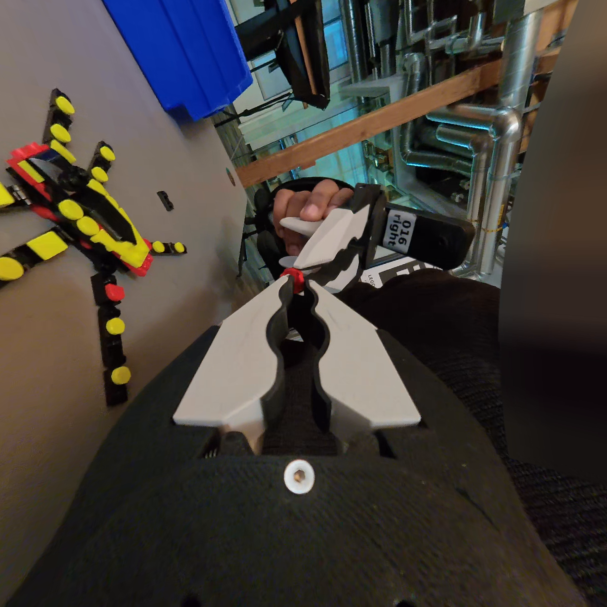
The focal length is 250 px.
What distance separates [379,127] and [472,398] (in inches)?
116.98

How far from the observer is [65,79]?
157 millimetres

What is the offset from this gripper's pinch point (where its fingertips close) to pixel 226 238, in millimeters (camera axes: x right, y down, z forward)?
(-105, -75, 196)

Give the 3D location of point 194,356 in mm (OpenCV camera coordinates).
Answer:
(-35, 17, 82)

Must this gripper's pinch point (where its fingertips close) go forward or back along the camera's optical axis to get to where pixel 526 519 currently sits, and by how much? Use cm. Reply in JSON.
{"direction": "back", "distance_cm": 10.5}

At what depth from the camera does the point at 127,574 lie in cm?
3.9

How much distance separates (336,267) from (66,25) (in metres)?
0.25

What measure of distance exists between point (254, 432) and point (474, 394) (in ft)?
0.68

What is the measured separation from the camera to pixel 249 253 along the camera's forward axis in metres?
3.04

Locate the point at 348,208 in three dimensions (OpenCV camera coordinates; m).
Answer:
(0.032, -0.068, 0.183)

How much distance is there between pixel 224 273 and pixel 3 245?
0.20 m

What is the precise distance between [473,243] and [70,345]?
327.5 centimetres

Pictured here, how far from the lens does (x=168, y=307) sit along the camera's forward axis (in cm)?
18.0

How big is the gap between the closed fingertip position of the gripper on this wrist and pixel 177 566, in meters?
0.13

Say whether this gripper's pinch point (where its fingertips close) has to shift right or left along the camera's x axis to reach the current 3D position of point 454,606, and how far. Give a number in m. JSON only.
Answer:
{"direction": "right", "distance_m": 0.022}

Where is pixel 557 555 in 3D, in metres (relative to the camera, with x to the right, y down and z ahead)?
(0.133, 0.131, 0.133)

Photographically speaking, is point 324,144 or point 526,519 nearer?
point 526,519

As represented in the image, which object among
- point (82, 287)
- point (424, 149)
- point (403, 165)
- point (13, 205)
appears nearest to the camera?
point (13, 205)

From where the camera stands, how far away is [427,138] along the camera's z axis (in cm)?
325.1

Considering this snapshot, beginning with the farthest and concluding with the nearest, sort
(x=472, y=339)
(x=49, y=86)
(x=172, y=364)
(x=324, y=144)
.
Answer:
1. (x=324, y=144)
2. (x=472, y=339)
3. (x=49, y=86)
4. (x=172, y=364)

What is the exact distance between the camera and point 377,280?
34.26 inches

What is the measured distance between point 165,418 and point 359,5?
6836 mm

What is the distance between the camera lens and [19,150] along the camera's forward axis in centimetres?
9.9

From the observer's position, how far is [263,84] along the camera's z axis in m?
4.79

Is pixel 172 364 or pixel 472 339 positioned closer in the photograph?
pixel 172 364

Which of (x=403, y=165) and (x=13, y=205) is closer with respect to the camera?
(x=13, y=205)

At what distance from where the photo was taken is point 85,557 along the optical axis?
0.133ft
